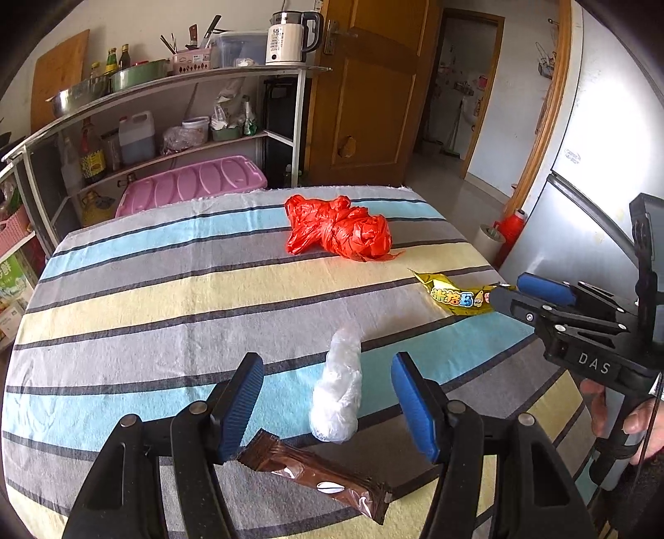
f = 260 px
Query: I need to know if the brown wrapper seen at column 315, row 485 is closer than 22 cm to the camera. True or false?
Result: true
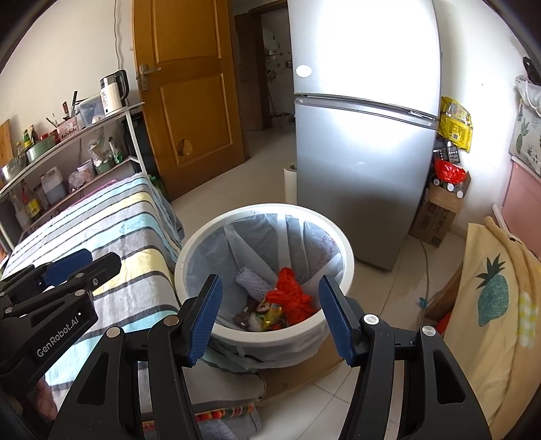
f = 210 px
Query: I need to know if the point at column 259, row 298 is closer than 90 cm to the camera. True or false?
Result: true
